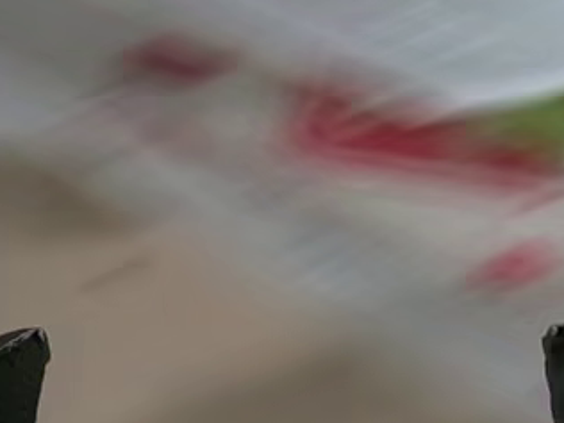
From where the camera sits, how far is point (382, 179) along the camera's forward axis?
0.225 m

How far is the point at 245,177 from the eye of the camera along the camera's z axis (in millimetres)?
223

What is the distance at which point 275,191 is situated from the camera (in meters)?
0.220

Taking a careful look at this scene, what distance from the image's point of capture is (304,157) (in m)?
0.229

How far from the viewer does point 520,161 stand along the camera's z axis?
229 mm

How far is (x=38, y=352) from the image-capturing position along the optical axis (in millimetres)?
94

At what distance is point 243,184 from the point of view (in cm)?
22.1
